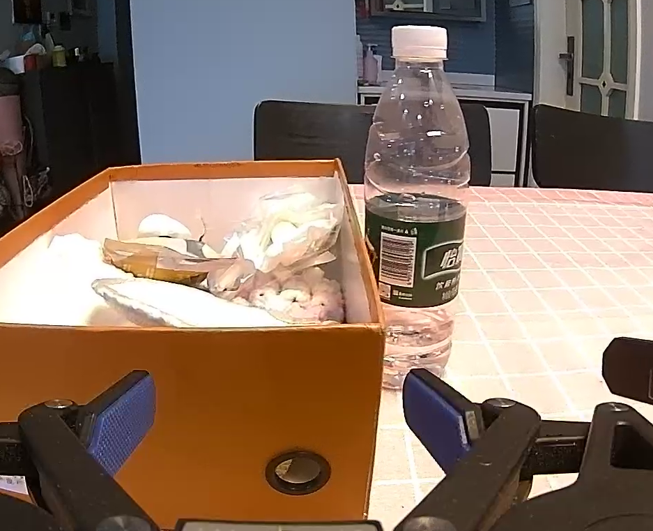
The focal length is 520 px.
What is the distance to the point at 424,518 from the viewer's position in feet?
0.212

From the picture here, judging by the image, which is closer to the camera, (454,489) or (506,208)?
(454,489)

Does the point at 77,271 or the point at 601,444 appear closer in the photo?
the point at 601,444

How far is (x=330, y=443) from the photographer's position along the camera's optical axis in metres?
0.190

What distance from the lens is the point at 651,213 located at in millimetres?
695

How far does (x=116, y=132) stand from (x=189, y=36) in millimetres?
1724

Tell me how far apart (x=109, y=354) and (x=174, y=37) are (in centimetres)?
192.3

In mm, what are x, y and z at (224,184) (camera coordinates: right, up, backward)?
(-85, 68, -432)

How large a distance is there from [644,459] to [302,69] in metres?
1.966

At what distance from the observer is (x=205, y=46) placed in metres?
1.822

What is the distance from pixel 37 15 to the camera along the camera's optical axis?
2.607 metres

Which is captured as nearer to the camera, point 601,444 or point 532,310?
point 601,444

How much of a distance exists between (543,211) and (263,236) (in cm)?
49.4

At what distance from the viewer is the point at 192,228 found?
1.453 ft

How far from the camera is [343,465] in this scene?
19.5 centimetres

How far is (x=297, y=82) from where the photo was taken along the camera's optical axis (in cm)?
189.6

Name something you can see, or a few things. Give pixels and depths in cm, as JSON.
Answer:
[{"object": "orange box", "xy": [218, 416], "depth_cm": 18.4}]

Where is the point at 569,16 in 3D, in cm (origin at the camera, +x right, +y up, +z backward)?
(100.7, 99.2, -178.5)
